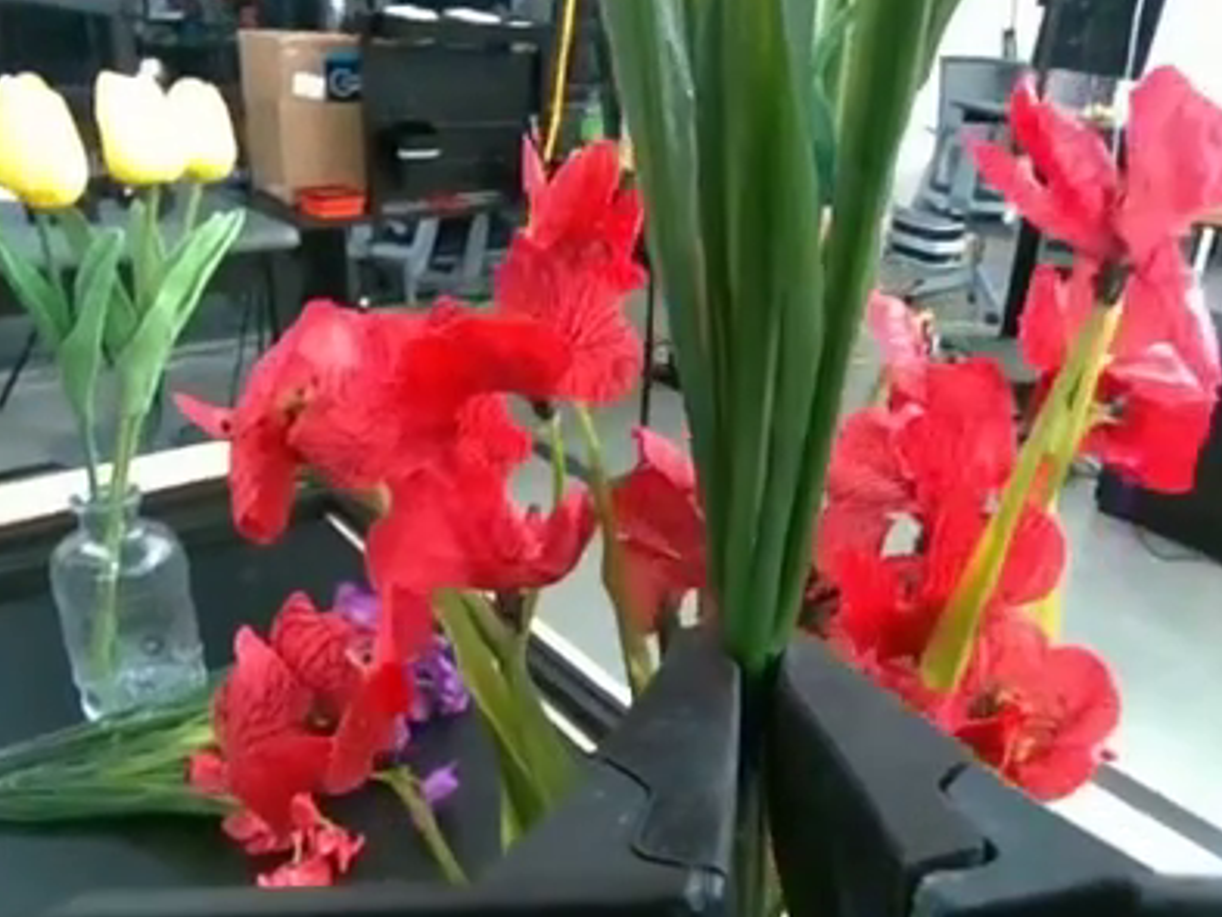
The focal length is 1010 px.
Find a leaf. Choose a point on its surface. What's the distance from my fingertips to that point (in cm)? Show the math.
Where the fingertips would meet: pixel (772, 669), depth ≈ 10.9 cm
Leaf: pixel (191, 271), depth ≈ 48.0 cm
Forward = object depth − fingertip depth = 48.0 − 10.9 = 37.1 cm
Right of the fingertips ≈ -24.2 cm
Down from the fingertips ≈ -12.7 cm
Distance = √(forward² + right² + down²) = √(37.1² + (-24.2)² + (-12.7)²) = 46.1 cm
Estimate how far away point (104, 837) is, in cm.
46.8
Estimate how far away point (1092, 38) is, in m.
3.021
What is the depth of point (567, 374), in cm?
13.2
